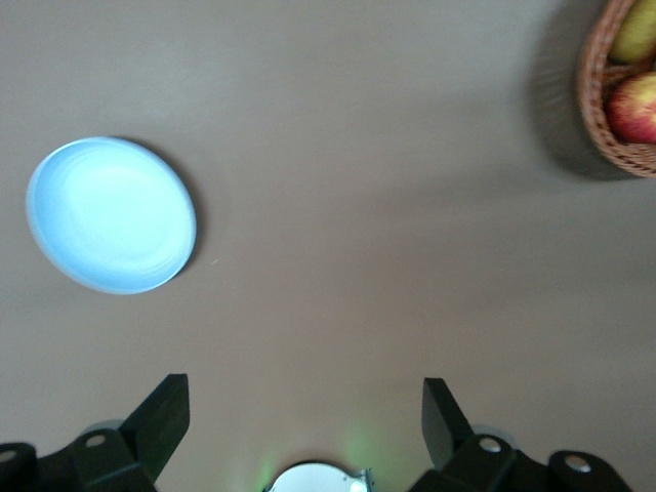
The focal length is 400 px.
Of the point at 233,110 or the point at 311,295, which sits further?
the point at 311,295

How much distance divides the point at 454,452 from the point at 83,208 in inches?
20.97

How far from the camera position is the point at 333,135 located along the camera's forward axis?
482mm

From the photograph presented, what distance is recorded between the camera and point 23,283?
54.2cm

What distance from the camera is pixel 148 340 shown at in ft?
1.907

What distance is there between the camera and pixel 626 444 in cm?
67.8

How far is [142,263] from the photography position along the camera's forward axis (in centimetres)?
52.8

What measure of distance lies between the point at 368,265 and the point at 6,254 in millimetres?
486

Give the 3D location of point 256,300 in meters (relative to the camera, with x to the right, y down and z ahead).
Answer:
(-0.105, 0.071, 0.561)

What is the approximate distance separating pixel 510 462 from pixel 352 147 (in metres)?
0.429

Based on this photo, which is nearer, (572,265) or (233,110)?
(233,110)

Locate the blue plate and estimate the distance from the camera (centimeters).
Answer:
(109, 215), 50.4 centimeters

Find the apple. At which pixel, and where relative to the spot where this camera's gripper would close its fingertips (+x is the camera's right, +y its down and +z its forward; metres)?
(633, 107), offset (0.327, -0.212, 0.248)

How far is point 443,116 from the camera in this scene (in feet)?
1.565

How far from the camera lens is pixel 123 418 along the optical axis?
63.3 cm

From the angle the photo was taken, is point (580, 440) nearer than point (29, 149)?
No

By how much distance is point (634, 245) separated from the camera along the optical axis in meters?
0.544

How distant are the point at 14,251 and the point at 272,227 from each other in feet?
1.137

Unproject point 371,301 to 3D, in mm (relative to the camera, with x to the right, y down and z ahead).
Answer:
(57, 73, 566)
